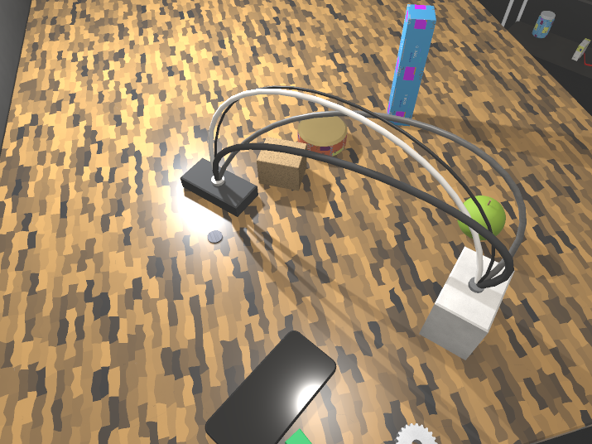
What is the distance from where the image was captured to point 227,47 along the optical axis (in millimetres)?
970

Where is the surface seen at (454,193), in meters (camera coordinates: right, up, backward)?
(0.174, 0.031, -0.489)

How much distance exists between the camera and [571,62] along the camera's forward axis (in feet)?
6.997

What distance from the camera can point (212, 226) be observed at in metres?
0.683

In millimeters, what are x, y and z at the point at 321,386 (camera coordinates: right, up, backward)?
(30, -194, -531)

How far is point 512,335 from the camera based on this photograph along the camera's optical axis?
0.575 metres

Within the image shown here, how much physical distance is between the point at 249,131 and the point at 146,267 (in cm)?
31.1

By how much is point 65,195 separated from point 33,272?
0.141m

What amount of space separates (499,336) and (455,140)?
0.269m

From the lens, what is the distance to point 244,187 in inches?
27.39

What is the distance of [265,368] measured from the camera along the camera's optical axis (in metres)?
0.544

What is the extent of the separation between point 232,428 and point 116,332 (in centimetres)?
19.8

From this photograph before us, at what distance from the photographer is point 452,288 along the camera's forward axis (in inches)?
20.34

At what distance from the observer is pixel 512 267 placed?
0.468 metres

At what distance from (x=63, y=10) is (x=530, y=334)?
1172 millimetres

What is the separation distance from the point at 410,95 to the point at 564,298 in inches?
15.56

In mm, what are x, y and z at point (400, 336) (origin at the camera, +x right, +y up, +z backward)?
(134, -147, -575)

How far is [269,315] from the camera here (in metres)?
0.595
